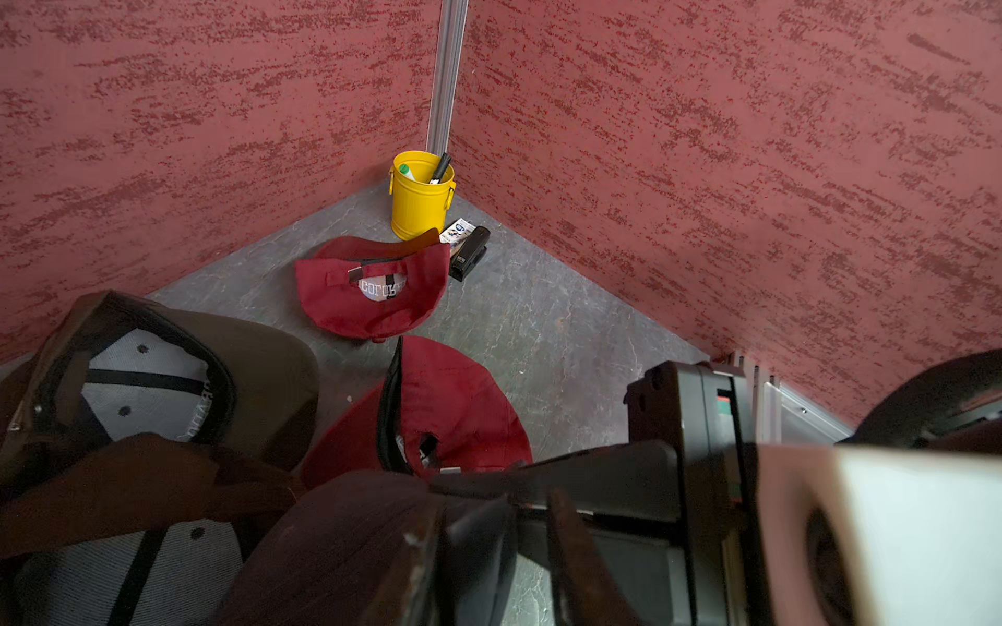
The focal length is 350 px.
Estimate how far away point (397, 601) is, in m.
0.06
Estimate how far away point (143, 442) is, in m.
0.24
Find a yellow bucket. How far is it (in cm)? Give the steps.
Position in the image: (422, 201)
Edge pixels: (392, 195), (453, 195)
Size in pixels = 453 - 392 = 61 px
Real size ~ 9.9 cm
Distance from the camera = focal length * real size / size in pixels = 350 * 9.9 / 61 = 56.8 cm
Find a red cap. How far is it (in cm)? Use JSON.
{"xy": [370, 285], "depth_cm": 52.3}
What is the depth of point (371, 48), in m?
0.53
